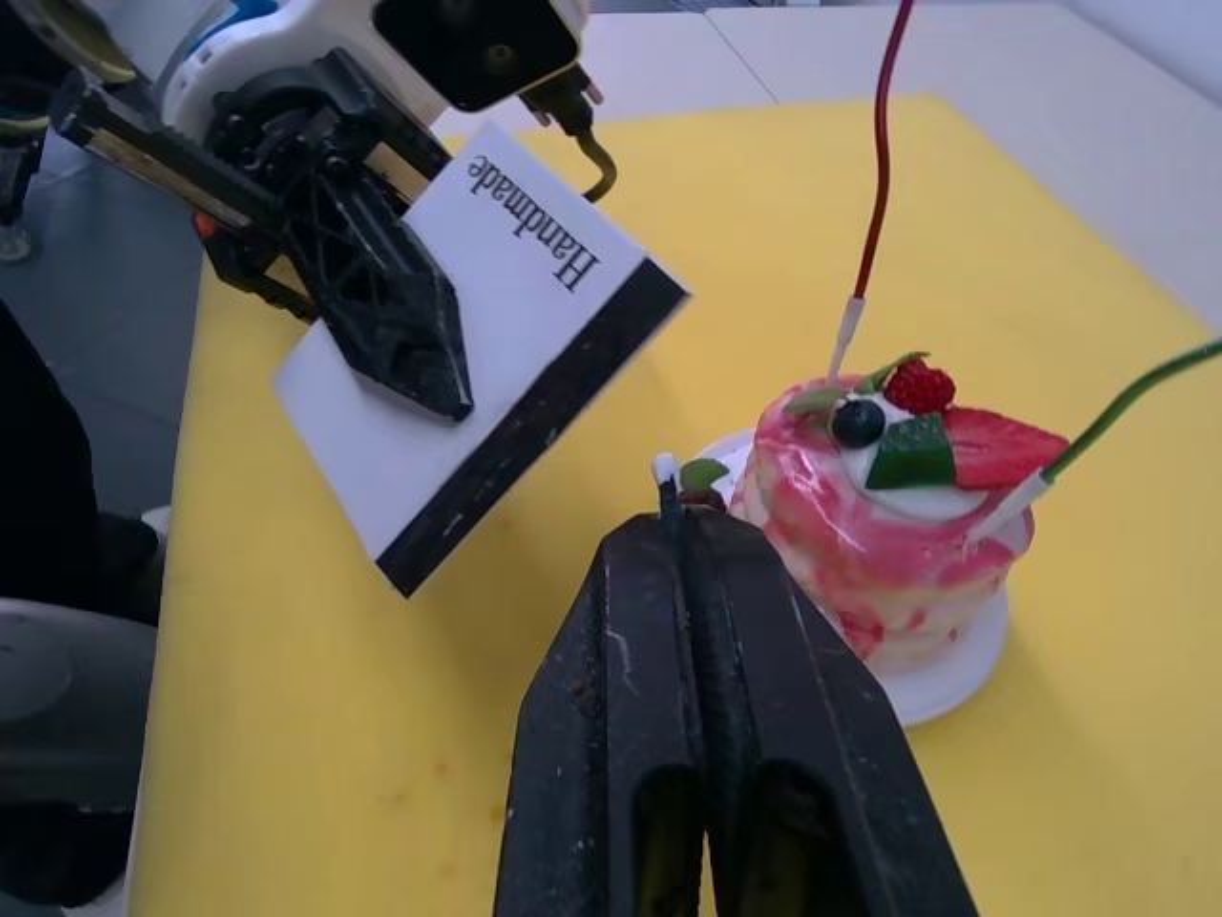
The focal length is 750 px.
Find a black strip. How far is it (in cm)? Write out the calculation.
Location: (642, 304)
Edge pixels: (390, 578), (668, 275)
Apparent size = sqrt((668 - 390)^2 + (578 - 275)^2) = 411 px
Physical size: about 7.5 cm
Depth = focal length * physical size / apparent size = 750 * 7.5 / 411 = 13.7 cm
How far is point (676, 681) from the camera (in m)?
0.063
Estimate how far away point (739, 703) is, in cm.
6.2
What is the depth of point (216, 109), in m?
0.169
